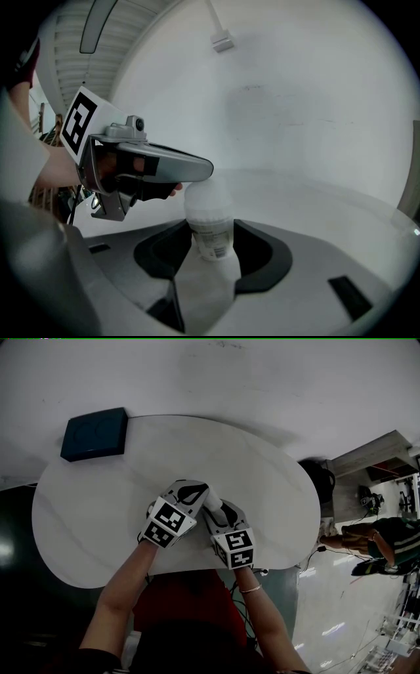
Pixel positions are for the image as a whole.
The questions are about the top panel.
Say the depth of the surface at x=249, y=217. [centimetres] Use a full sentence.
By my estimate, the surface at x=249, y=217 is 17.4 cm from the camera.

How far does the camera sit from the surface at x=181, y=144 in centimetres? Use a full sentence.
The surface at x=181, y=144 has a depth from the camera of 53.7 cm.

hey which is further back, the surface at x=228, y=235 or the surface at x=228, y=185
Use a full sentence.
From the camera's viewpoint, the farther of the surface at x=228, y=235 and the surface at x=228, y=185 is the surface at x=228, y=185.

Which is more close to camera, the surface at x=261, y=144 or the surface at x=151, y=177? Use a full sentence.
Of the surface at x=261, y=144 and the surface at x=151, y=177, the camera is closer to the surface at x=151, y=177.

